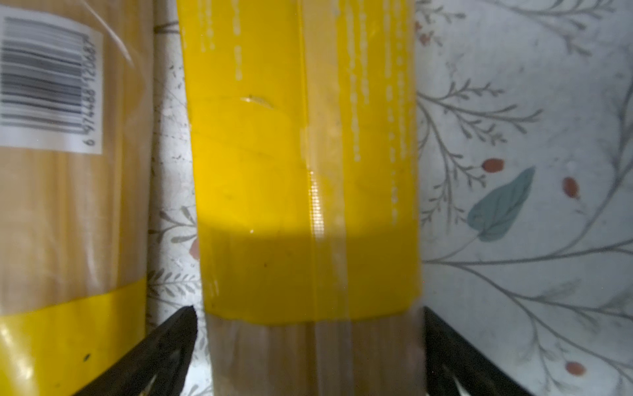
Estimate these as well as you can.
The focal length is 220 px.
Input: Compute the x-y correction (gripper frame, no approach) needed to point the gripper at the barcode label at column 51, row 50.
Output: 7.7 cm left / 9.4 cm up.
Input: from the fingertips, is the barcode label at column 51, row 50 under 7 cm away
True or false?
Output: False.
